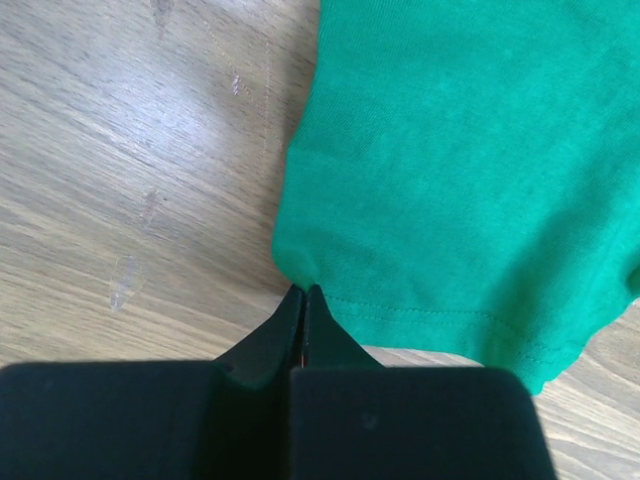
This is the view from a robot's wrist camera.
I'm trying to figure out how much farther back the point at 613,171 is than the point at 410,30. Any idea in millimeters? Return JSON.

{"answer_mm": 24}

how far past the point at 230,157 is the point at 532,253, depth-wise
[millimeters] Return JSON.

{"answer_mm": 23}

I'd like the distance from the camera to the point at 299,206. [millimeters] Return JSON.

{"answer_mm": 134}

